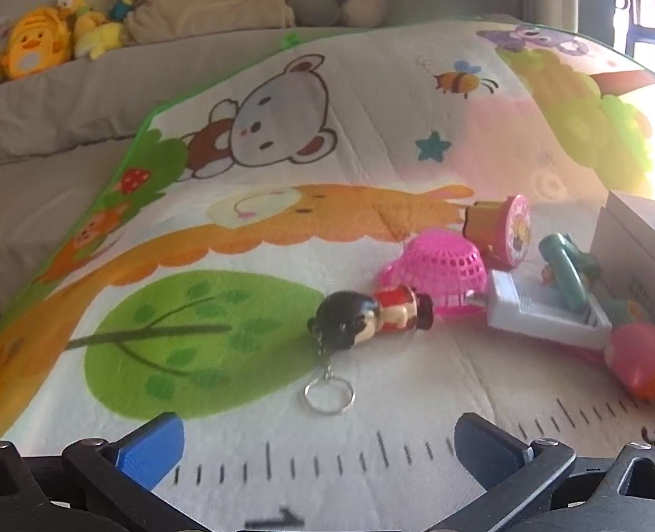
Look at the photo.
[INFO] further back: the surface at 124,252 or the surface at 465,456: surface at 124,252
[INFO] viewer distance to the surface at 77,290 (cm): 31.9
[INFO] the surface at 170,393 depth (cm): 20.1
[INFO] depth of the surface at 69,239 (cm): 57.8
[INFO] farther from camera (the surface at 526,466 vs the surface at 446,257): surface at 446,257
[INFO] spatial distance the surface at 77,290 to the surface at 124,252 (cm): 6.1
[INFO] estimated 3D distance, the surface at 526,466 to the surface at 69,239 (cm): 67.2
